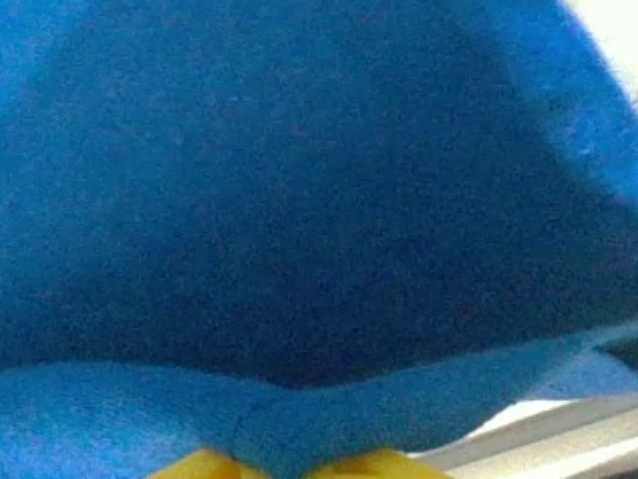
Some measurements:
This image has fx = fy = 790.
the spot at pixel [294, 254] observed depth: 17.7 centimetres
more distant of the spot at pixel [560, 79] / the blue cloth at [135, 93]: the blue cloth at [135, 93]
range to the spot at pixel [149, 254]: 19.0 centimetres
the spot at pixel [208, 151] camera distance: 16.9 centimetres
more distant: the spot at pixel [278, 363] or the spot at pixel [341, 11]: the spot at pixel [278, 363]
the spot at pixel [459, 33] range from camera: 14.0 centimetres
